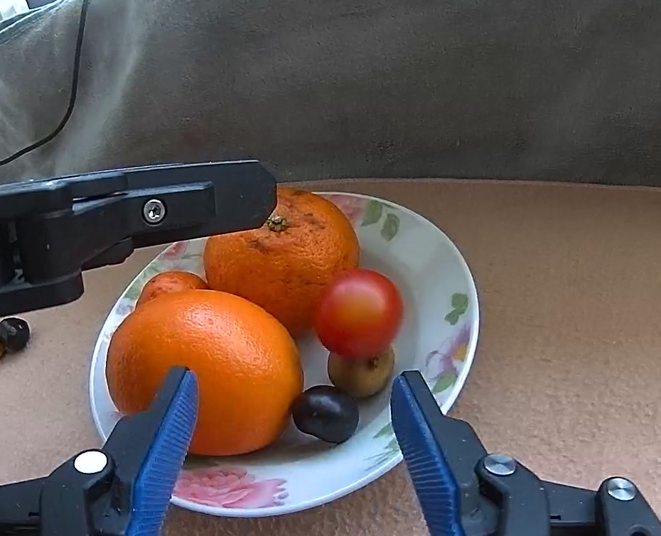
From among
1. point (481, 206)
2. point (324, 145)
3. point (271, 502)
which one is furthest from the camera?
point (324, 145)

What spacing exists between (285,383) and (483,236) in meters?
0.141

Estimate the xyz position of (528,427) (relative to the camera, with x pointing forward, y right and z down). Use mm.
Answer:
(154, 80, 63)

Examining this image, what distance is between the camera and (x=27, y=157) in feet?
1.128

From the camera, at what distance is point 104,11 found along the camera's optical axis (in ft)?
0.745

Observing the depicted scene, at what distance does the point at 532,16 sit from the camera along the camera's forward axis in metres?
0.176

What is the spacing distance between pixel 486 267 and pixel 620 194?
10.9 cm

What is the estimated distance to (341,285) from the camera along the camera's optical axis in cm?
14.6

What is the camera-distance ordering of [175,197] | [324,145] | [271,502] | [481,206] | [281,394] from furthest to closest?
[324,145]
[481,206]
[281,394]
[271,502]
[175,197]

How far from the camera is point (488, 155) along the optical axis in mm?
245

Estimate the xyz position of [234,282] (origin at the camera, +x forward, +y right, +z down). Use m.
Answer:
(0.182, -0.040, 0.006)

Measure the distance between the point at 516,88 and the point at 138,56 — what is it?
22.4 centimetres

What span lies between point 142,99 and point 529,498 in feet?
0.935

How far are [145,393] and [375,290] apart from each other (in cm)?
8.6

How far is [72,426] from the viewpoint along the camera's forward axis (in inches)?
7.69

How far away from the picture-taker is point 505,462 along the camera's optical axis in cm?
7.7

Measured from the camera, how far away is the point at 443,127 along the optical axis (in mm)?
239

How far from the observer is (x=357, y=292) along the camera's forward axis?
14.3cm

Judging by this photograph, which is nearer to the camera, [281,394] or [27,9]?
[281,394]

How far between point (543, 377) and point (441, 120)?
0.149 meters

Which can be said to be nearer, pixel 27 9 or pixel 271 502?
pixel 271 502

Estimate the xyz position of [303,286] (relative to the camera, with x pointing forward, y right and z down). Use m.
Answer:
(0.180, -0.011, 0.008)
